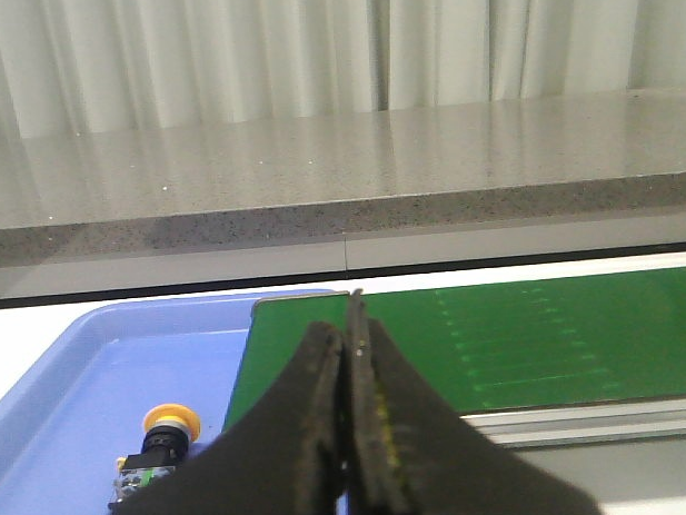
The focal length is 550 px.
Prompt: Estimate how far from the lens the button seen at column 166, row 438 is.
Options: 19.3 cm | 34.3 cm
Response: 34.3 cm

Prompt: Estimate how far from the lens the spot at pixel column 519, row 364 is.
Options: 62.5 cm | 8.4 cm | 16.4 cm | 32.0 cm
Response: 32.0 cm

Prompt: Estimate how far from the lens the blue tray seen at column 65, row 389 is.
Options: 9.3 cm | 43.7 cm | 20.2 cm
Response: 43.7 cm

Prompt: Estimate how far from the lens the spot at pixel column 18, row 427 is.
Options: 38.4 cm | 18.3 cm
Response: 38.4 cm

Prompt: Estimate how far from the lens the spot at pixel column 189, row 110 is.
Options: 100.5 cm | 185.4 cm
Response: 100.5 cm

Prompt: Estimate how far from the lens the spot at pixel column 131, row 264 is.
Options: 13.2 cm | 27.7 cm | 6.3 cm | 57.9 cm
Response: 57.9 cm

